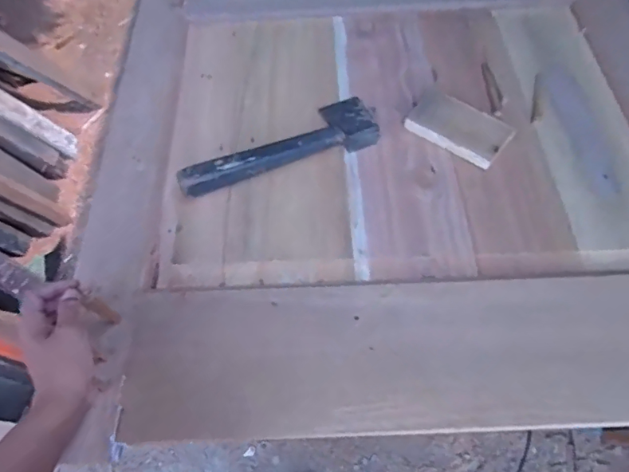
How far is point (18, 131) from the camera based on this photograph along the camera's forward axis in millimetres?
1545

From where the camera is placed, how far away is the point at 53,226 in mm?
1614

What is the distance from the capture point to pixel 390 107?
0.81 metres

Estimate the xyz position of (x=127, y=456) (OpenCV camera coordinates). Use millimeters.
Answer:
(-528, 621, 1287)

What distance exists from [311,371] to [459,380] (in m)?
0.18

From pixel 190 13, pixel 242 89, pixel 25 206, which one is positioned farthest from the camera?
pixel 25 206

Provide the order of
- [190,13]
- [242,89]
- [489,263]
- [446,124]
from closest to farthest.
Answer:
1. [489,263]
2. [446,124]
3. [242,89]
4. [190,13]

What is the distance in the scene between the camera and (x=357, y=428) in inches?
21.59

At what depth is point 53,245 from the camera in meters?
1.64

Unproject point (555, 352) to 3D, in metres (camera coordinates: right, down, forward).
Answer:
(0.290, 0.140, 0.554)

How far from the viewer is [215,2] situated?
957 mm

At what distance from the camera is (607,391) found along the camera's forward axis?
1.746 feet

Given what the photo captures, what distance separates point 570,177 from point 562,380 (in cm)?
35.1

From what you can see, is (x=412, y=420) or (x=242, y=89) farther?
(x=242, y=89)

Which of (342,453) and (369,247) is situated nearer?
(369,247)

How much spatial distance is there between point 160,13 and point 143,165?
0.35 metres

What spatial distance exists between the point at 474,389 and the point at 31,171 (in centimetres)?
157.8

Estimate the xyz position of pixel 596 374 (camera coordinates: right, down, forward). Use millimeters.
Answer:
(332, 162, 540)

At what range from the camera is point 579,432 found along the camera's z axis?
52.41 inches

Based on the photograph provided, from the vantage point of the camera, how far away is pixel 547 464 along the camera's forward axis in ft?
4.28

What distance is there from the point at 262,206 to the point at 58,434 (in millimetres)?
389

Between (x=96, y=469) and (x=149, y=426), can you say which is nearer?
(x=149, y=426)

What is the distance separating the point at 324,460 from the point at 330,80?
1.01 m
